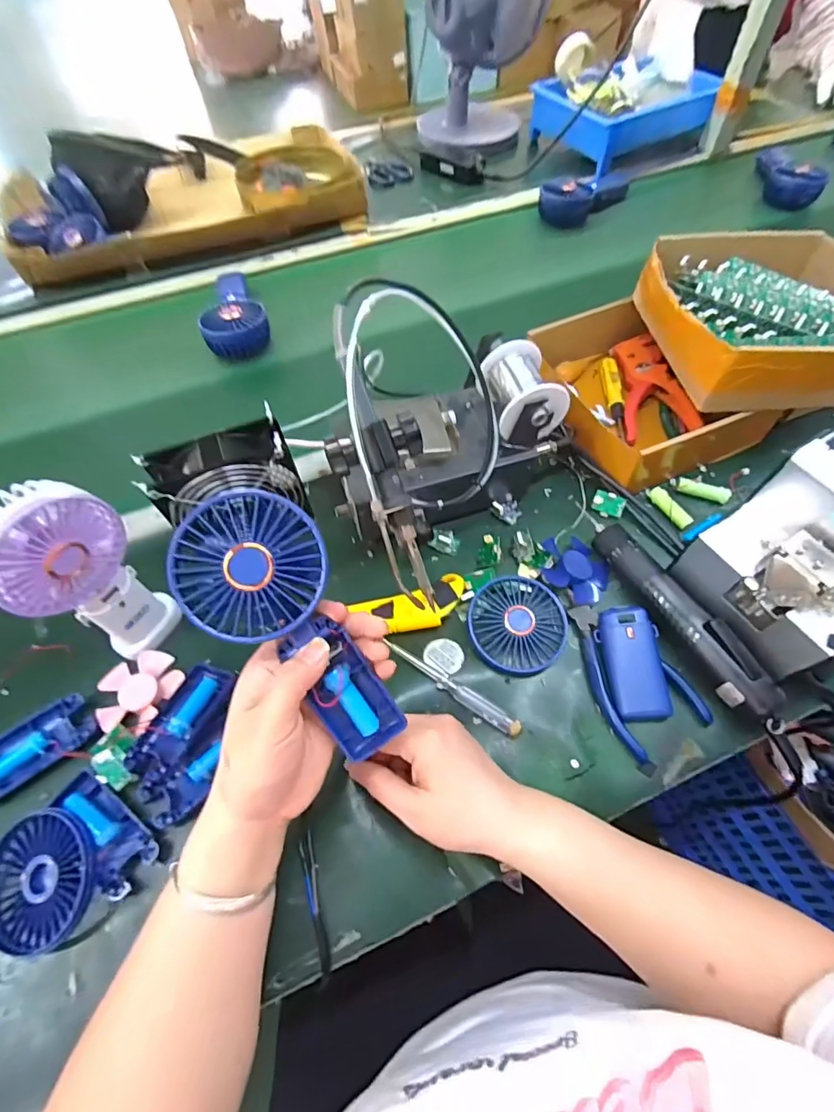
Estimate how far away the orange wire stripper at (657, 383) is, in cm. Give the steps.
Opposite edges: (612, 348), (634, 445)
Real size across the view: about 11.8 cm
Size in the image = sqrt((634 - 612)^2 + (445 - 348)^2) = 99 px
Focal length: about 490 px
Depth = focal length * real size / size in the image = 490 * 11.8 / 99 = 58.4 cm
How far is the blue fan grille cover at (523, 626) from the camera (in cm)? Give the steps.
Opposite edges: (517, 575), (517, 677)
Real size across the view: about 9.1 cm
Size in the image = 677 - 575 = 102 px
Depth = focal length * real size / size in the image = 490 * 9.1 / 102 = 43.7 cm
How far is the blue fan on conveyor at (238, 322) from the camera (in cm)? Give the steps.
Opposite edges: (234, 272), (234, 362)
Real size across the view: about 12.5 cm
Size in the image = 362 - 272 = 90 px
Depth = focal length * real size / size in the image = 490 * 12.5 / 90 = 68.1 cm
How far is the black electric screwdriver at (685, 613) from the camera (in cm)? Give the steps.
Opposite edges: (609, 525), (774, 721)
Real size across the view: about 22.7 cm
Size in the image = sqrt((774 - 609)^2 + (721 - 525)^2) = 256 px
Depth = focal length * real size / size in the image = 490 * 22.7 / 256 = 43.4 cm
